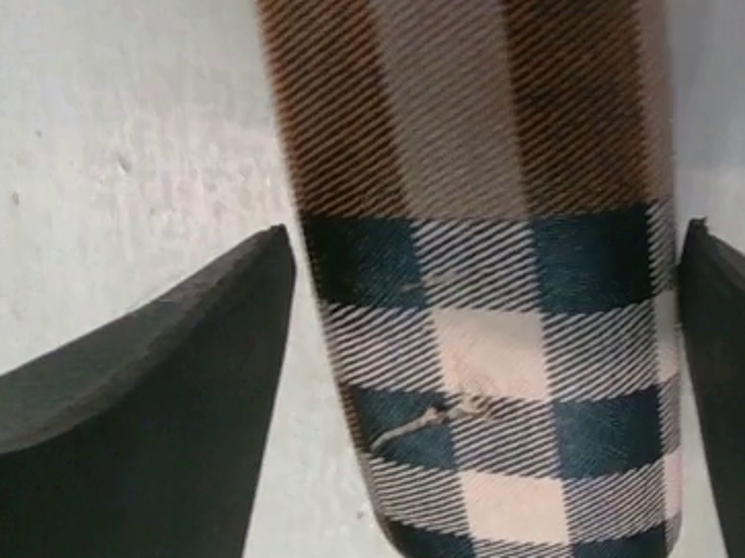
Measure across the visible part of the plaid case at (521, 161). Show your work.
Physical size ≈ 5.7 cm
Endpoints: (294, 180), (671, 150)
Apparent size = sqrt((671 - 294)^2 + (180 - 150)^2) = 378 px
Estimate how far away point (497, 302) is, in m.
0.14
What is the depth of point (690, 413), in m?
0.19
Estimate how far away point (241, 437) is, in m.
0.12
